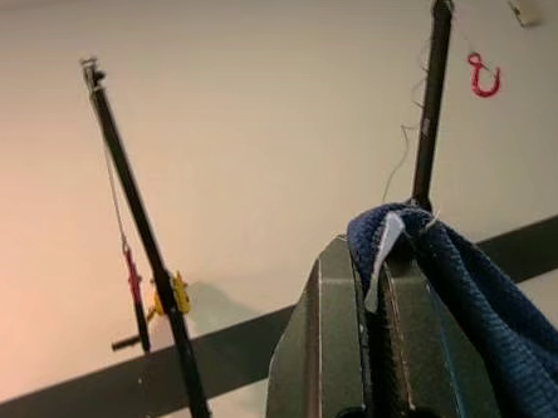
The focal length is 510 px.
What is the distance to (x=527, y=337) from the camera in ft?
0.309

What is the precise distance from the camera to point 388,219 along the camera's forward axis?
95 mm

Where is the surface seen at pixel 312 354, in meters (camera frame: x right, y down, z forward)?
(0.005, 0.020, 0.072)

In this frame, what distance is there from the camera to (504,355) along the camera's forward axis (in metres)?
0.085

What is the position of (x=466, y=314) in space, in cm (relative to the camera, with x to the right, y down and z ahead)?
(3.4, 1.9, 9.1)

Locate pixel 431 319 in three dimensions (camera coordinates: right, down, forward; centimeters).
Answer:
(2.3, 1.7, 7.7)

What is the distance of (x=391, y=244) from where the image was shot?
0.091 meters

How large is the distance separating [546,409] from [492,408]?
20 mm

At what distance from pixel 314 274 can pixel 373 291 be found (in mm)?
10

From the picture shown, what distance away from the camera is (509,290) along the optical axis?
98mm

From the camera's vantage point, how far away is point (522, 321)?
9.6 centimetres

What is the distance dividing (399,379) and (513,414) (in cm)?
2.5

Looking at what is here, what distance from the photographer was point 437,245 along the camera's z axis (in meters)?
0.096

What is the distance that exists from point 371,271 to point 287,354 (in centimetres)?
2.2

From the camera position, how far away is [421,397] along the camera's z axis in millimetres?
65

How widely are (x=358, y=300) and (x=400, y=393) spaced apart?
17 millimetres

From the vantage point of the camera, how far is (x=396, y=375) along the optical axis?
7.0cm
